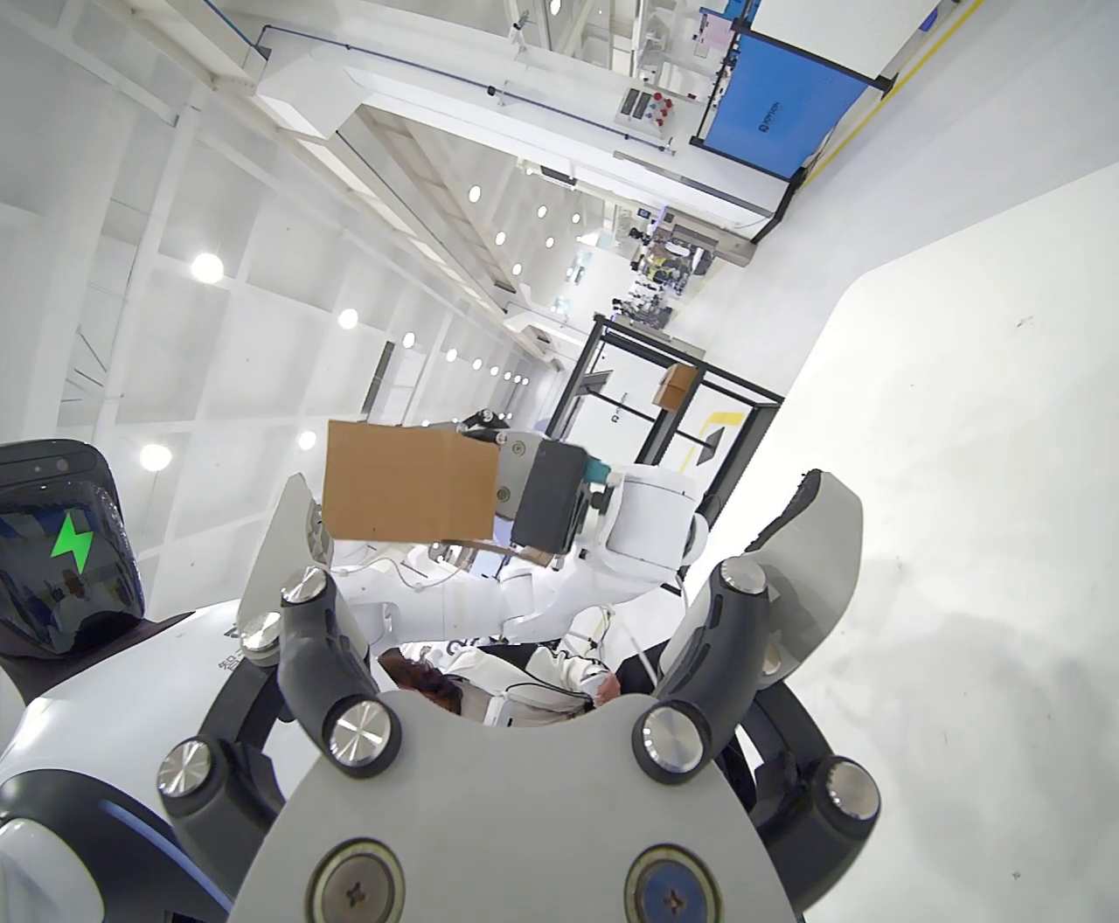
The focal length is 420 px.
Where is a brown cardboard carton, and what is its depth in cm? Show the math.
Position in the image: (394, 482)
Edge pixels: (325, 479), (495, 492)
Apparent span = sqrt((495 - 325)^2 + (492 - 479)^2) = 170 px
True span: about 11.2 cm
Depth = focal length * true span / apparent span = 420 * 11.2 / 170 = 27.7 cm
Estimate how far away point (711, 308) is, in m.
4.53
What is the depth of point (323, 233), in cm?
366.0
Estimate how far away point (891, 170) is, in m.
1.95
